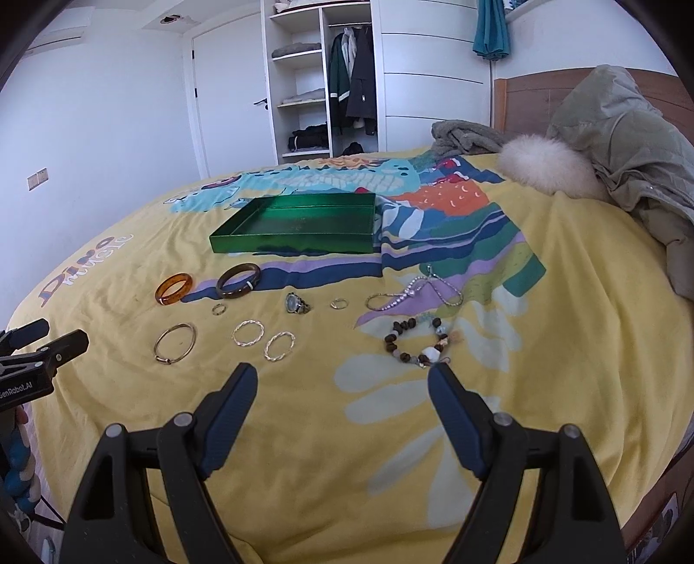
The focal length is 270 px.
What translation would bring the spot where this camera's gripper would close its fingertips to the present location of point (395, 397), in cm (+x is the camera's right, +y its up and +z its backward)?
(4.4, -5.5, -8.7)

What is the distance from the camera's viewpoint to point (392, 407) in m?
0.209

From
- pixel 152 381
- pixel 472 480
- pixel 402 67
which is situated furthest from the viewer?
pixel 402 67

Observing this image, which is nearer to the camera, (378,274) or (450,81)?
(378,274)

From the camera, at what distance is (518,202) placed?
0.370 metres

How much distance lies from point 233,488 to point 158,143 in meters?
2.633

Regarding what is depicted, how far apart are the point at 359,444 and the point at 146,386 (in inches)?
9.85

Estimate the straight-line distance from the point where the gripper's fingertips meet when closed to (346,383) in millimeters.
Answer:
114

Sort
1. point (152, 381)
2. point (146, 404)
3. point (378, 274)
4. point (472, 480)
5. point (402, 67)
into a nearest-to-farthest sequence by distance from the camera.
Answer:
point (472, 480)
point (146, 404)
point (152, 381)
point (378, 274)
point (402, 67)

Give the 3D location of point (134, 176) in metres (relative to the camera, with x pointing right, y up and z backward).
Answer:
(-1.698, 0.941, -1.507)

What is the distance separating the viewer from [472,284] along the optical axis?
308 millimetres

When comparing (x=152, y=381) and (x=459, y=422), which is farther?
(x=152, y=381)

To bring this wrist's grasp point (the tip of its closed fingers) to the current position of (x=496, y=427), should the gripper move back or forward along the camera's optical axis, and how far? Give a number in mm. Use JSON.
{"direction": "back", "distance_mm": 66}

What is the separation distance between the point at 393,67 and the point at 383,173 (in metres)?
1.031

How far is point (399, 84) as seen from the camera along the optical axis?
4.055 ft

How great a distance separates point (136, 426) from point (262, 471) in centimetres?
15.7

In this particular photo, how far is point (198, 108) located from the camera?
189.0cm

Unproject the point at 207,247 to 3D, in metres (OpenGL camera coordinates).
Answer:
(-0.277, 0.090, -0.487)

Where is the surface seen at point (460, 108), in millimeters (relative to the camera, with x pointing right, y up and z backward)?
(730, 1147, -1250)

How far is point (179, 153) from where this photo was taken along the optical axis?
6.493ft

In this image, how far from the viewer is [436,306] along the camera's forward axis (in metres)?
0.302

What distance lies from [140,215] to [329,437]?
1115 mm

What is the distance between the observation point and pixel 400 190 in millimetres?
650

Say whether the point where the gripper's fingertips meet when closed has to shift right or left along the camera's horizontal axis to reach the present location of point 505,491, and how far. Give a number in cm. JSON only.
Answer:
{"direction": "right", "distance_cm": 3.7}

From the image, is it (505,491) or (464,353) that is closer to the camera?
(505,491)

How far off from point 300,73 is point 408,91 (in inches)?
41.01

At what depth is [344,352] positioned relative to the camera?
26.2cm
